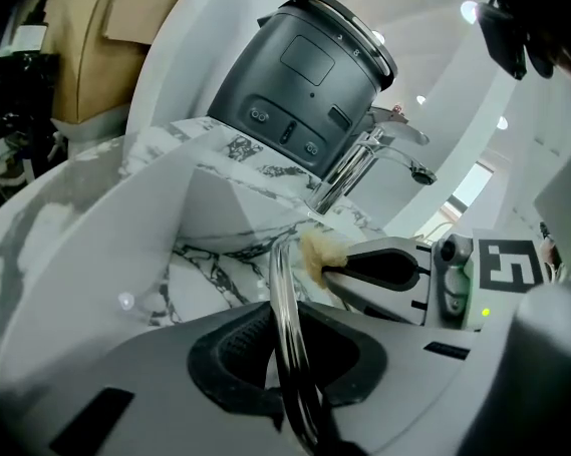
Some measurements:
Question: What's the depth to the scrubber at (315, 251) in millimeters?
Answer: 165 mm

Question: Please tell me the depth of the spot at pixel (234, 288) as seen from the camera. Measure in millimeters.
Answer: 224 mm

Question: Find the depth of the spot at pixel (374, 173). Measure in millimeters.
Answer: 564 mm

Question: Please determine how far apart the scrubber at (315, 251) and the spot at pixel (234, 288) are. Measure in millimeters.
Answer: 147 mm

Question: Which is nearest the camera out of the spot at pixel (266, 276) and the spot at pixel (265, 133)?
Answer: the spot at pixel (266, 276)

Question: I want to know how far the spot at pixel (147, 301) is from the camera. Measure in millimeters.
Answer: 131 mm

Question: Which sits closer to the camera, the spot at pixel (373, 147) or the spot at pixel (374, 230), in this frame?
Answer: the spot at pixel (373, 147)

